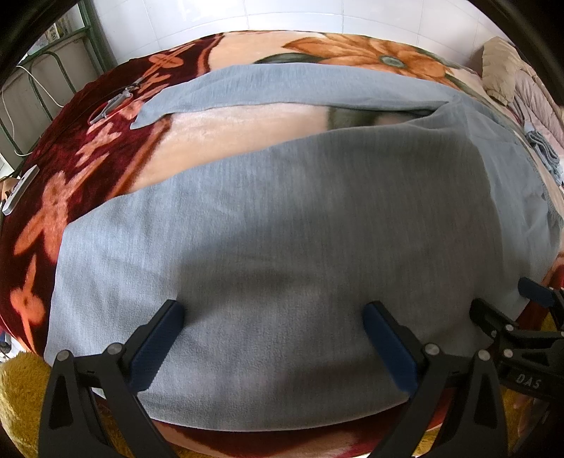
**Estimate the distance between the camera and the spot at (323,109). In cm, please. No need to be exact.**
roughly 17 cm

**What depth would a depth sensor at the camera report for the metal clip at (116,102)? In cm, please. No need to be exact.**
roughly 29 cm

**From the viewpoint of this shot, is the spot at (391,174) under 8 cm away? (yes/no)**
no

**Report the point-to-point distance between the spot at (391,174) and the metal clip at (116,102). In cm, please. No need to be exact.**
roughly 49 cm

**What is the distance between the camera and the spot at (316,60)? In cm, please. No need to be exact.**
roughly 31 cm

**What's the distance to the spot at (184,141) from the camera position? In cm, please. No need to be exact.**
roughly 17 cm

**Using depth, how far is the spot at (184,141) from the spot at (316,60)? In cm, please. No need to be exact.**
roughly 35 cm

